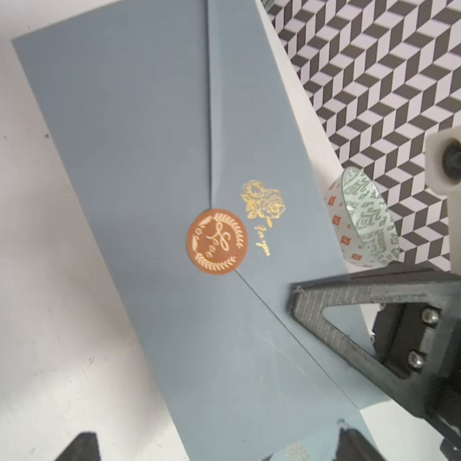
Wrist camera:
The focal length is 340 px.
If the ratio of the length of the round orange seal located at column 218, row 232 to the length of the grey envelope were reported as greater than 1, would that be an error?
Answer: yes
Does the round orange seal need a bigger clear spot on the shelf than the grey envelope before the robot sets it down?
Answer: no
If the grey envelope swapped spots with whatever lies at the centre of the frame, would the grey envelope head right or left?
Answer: right
